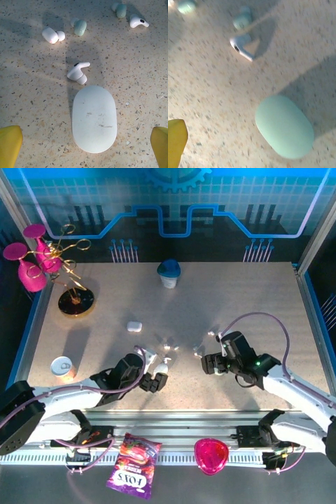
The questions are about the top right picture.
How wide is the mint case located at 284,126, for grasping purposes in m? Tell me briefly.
That'd be about 0.05 m.

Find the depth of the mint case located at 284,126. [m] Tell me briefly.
It's 0.17 m away.

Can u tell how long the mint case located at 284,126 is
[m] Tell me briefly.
About 0.07 m, I think.

